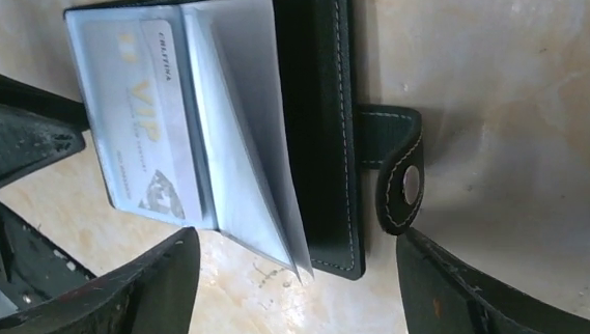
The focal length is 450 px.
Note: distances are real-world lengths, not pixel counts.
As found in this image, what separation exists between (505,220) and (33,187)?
31.9 cm

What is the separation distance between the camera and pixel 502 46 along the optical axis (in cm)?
11.4

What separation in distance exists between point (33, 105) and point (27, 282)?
0.23 meters

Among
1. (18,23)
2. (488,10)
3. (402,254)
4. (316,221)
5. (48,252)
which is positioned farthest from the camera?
(48,252)

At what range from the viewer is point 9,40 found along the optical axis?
27.1 centimetres

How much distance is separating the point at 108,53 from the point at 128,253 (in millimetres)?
133

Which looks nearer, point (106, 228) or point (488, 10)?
point (488, 10)

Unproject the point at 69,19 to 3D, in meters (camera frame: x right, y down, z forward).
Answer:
(-0.099, -0.065, 0.201)

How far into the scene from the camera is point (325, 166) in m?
0.15

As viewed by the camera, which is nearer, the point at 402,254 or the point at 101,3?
the point at 402,254

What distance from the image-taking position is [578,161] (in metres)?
0.11

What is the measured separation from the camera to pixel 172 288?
0.382ft

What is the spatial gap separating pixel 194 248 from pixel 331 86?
0.07 meters

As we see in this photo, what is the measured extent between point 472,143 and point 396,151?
0.02 m

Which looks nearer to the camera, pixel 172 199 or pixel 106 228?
pixel 172 199

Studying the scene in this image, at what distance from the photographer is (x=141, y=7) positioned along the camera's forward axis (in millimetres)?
176

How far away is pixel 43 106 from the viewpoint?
0.23 meters

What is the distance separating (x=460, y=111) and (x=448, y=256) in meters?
0.04

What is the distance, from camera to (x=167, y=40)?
17.4 cm

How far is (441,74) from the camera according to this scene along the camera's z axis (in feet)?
0.41

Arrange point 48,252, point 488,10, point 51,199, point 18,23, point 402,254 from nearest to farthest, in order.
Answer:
1. point 488,10
2. point 402,254
3. point 18,23
4. point 51,199
5. point 48,252

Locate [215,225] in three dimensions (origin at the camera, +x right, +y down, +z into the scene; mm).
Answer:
(-35, 26, 199)

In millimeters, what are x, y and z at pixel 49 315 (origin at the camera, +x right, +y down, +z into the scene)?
(-43, 26, 78)
